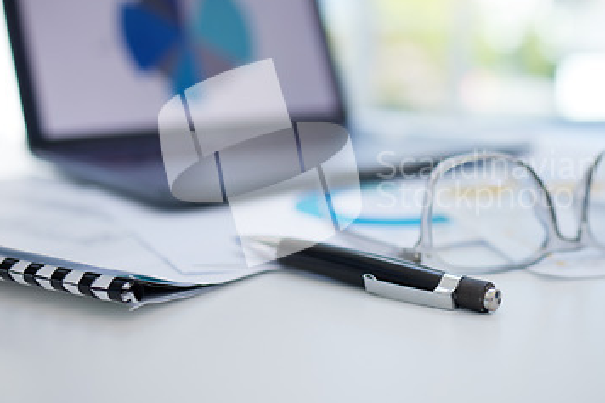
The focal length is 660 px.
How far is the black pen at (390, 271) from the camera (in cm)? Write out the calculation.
Opposite edges: (254, 246), (500, 304)
Actual size parallel to the image plane ≈ 13.8 cm
Size in the image = √((500 - 254)² + (304 - 246)²) = 253 px
Distance = focal length × actual size / size in the image = 660 × 13.8 / 253 = 36.0 cm
